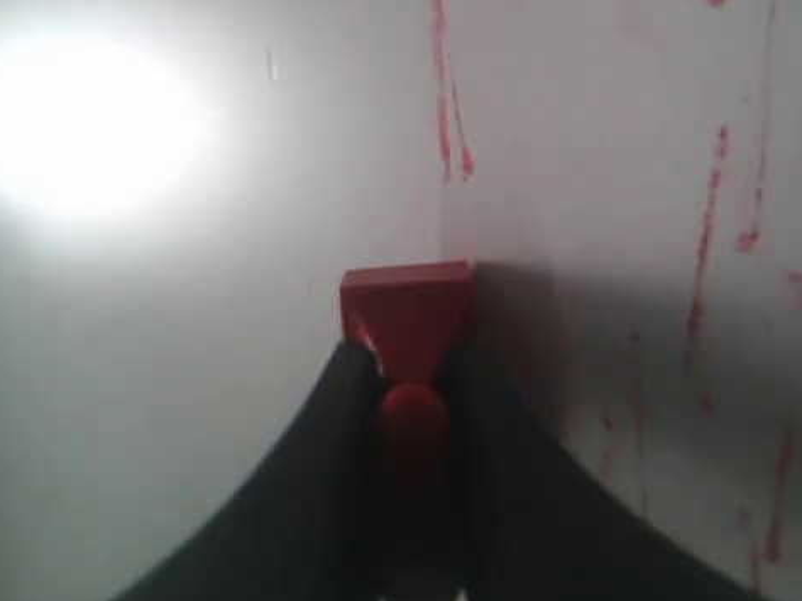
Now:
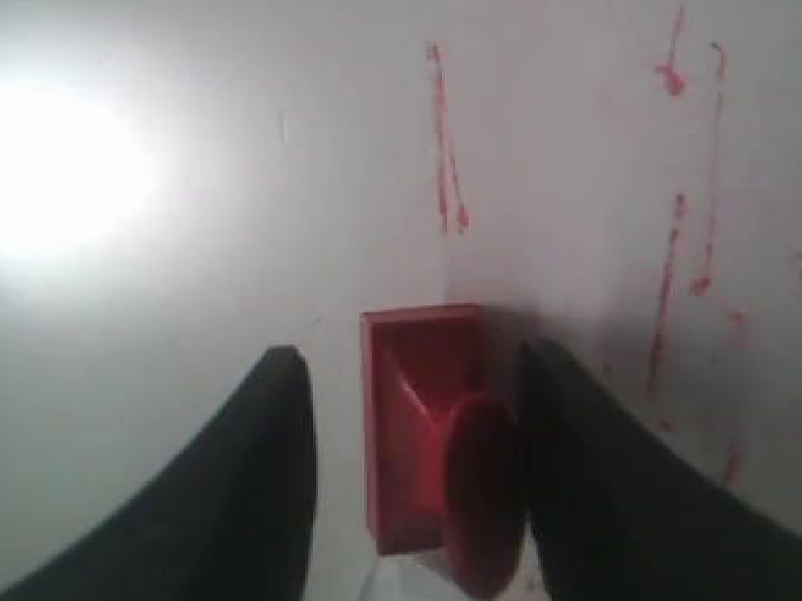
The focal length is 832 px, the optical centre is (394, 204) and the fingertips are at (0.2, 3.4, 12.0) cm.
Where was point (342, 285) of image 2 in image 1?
[337, 240]
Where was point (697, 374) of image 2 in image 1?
[746, 347]
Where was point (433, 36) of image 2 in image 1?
out of view
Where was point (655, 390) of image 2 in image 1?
[694, 364]
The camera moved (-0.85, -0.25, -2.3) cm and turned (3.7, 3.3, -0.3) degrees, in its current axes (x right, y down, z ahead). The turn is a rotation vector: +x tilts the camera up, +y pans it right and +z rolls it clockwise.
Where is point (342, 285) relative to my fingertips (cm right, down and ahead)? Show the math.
Match in image 1: (337, 240)
Lens distortion: small
Without the rotation = (337, 240) rotated by (-3.7, -3.3, 0.3) degrees = (288, 294)
Shift in x = 288 − 342 = -54 px
Pixels from centre = 288 − 394 = -106 px
Depth = (focal length × move right − pixels from centre × move ahead) / shift = (832 × (-0.85) − (-106) × (-2.3)) / (-54) = (-707.2 − 243.8) / (-54) = -951 / (-54) = 17.6 cm
Right of the camera = (x − centre x) × depth / focal length = (342 − 394) × 17.6 / 832 = -1.1 cm
Down from the camera = (y − centre y) × depth / focal length = (285 − 204) × 17.6 / 832 = 1.7 cm
Offset = (right, down, depth) − fingertips = (-1.1, 1.7, 17.6) − (0.2, 3.4, 12.0) = (-1.3, -1.7, 5.6) cm
Between the fingers? no
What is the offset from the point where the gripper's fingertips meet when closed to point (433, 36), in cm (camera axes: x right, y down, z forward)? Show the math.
Match in image 1: out of view, so can't triangulate
Depth ≈ 15.4 cm
Right of the camera = (x − centre x) × depth / focal length = (433 − 394) × 15.4 / 832 = 0.7 cm
Down from the camera = (y − centre y) × depth / focal length = (36 − 204) × 15.4 / 832 = -3.1 cm
Offset = (right, down, depth) − fingertips = (0.7, -3.1, 15.4) − (0.2, 3.4, 12.0) = (0.5, -6.5, 3.4) cm
Between the fingers? no
